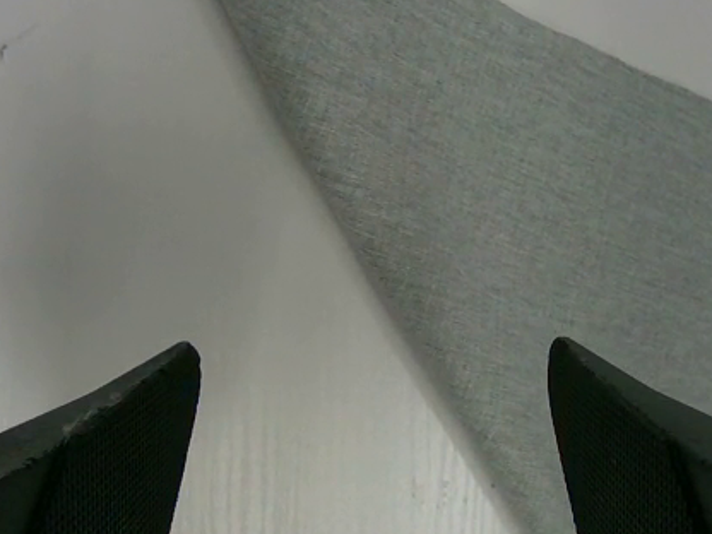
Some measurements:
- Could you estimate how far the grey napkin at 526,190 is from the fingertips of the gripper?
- approx. 15.4 centimeters
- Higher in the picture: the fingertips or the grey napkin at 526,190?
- the grey napkin at 526,190
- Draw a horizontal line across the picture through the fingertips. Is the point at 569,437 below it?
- yes
